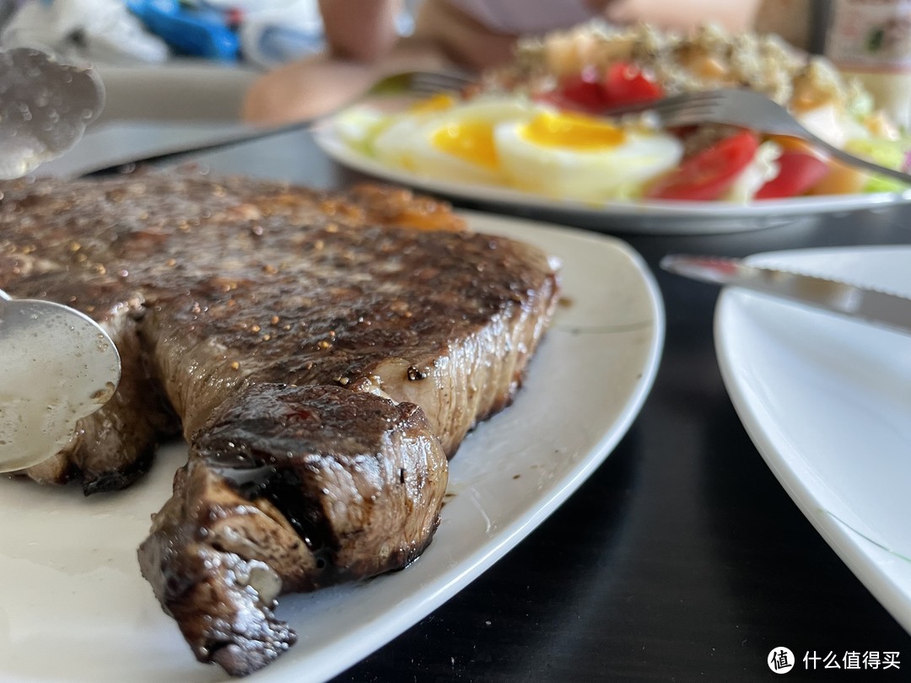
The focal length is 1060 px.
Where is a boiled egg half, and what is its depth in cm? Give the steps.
Pixel: (582, 156)
Edge pixels: (497, 150), (679, 161)
Span in the image = √((679 - 497)² + (161 - 150)²) = 182 px
Real span ≈ 5.0 cm
Distance = focal length · real span / span in the image = 1060 · 5.0 / 182 = 29.1 cm
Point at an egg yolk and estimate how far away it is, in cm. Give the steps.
Pixel: (571, 132)
Edge pixels: (520, 128), (625, 136)
Span in the image = √((625 - 520)² + (136 - 128)²) = 105 px
Real span ≈ 3.0 cm
Distance = focal length · real span / span in the image = 1060 · 3.0 / 105 = 30.3 cm
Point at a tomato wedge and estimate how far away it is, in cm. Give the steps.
Pixel: (603, 89)
Edge pixels: (538, 97), (660, 86)
Span in the image = √((660 - 538)² + (97 - 86)²) = 122 px
Real span ≈ 3.9 cm
Distance = focal length · real span / span in the image = 1060 · 3.9 / 122 = 33.9 cm
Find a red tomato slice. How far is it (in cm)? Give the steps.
Pixel: (708, 170)
Edge pixels: (652, 198), (758, 142)
Span in the image = √((758 - 652)² + (198 - 142)²) = 120 px
Real span ≈ 3.2 cm
Distance = focal length · real span / span in the image = 1060 · 3.2 / 120 = 28.3 cm
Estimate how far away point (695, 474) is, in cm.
18.6
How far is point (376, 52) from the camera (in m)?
0.48
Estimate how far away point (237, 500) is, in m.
0.15
